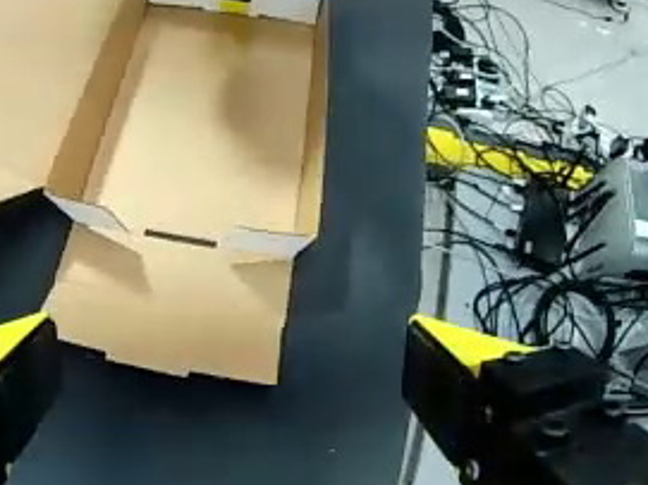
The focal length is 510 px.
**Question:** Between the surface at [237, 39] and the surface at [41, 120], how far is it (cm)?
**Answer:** It's about 16.3 cm.

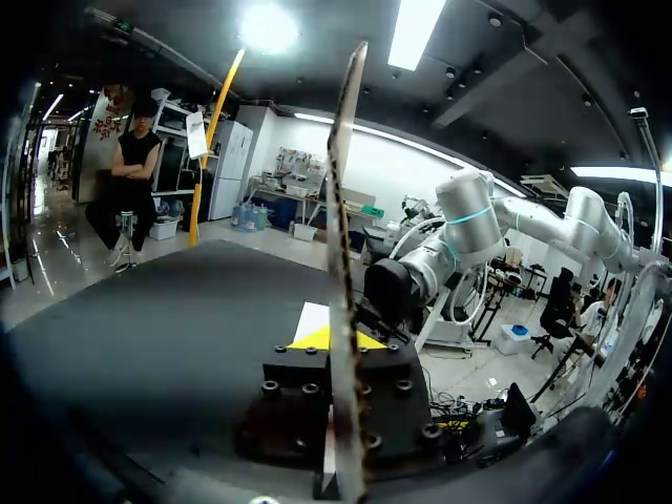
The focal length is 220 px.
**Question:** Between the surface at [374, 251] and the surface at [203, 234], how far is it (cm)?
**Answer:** It's about 270.9 cm.

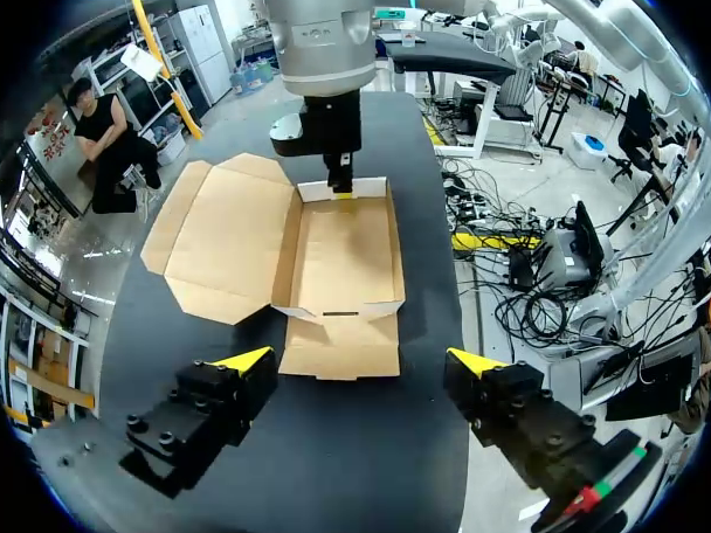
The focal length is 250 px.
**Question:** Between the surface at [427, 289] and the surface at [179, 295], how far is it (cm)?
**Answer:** It's about 29.6 cm.

